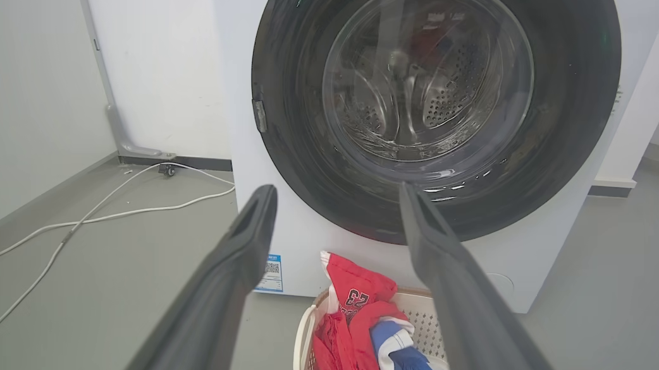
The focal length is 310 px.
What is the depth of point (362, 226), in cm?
52.7
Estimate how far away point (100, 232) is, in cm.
88.0
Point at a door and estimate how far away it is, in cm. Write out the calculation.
Position in the image: (292, 111)
Opposite edges: (252, 98), (613, 98)
Apparent size = 613 - 252 = 361 px
Actual size: about 48.8 cm
Distance from the camera = focal length * actual size / apparent size = 310 * 48.8 / 361 = 41.9 cm
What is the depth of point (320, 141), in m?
0.489
